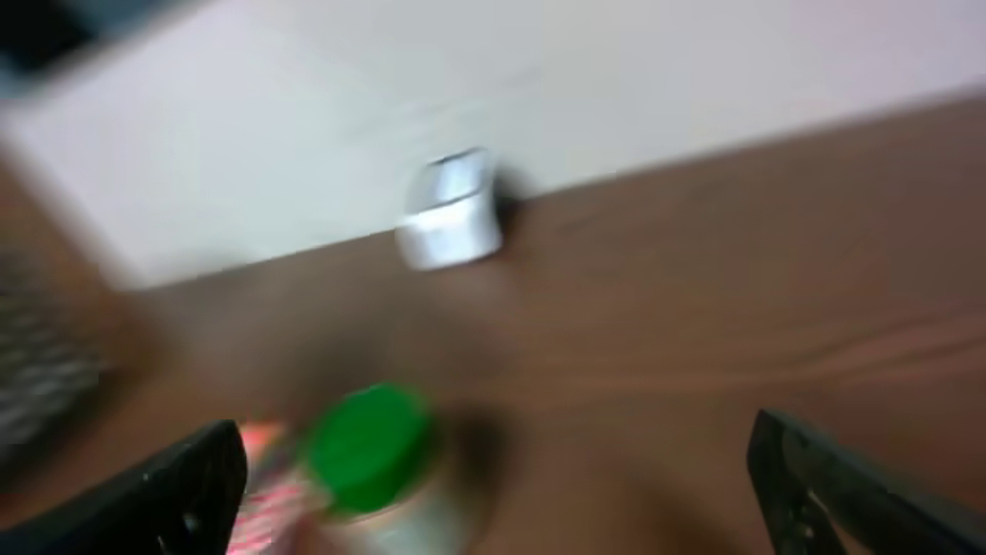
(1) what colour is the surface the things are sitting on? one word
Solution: brown
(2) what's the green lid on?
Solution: a pale container
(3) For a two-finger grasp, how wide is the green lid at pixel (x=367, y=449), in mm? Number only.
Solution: 60
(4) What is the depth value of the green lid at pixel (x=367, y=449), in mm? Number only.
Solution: 236
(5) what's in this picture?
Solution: a blurry view between two dark gripper fingers of a brown surface with a green-lidded container, something reddish beside it, and a small silvery-white box-like object near a white background.
